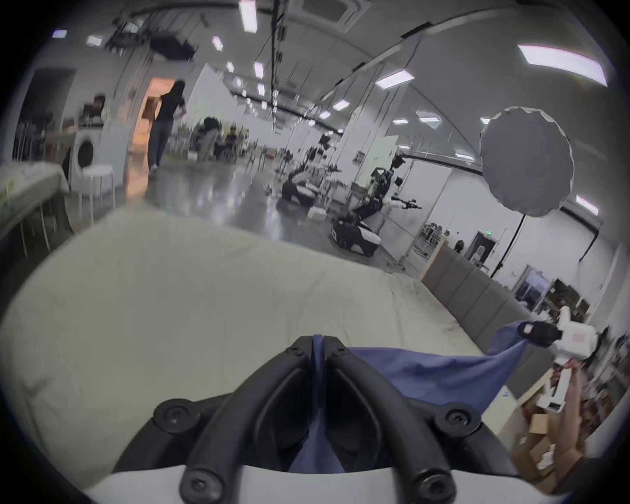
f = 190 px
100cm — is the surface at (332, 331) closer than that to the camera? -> yes
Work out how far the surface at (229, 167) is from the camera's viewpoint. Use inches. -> 196.7in, roughly.
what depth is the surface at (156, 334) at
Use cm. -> It's 32.2cm away.
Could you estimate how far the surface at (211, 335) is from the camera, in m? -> 0.399m, roughly.
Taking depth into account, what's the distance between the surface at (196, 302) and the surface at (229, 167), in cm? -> About 565.4cm, straight-line.
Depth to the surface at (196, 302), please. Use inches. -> Maybe 18.2in.
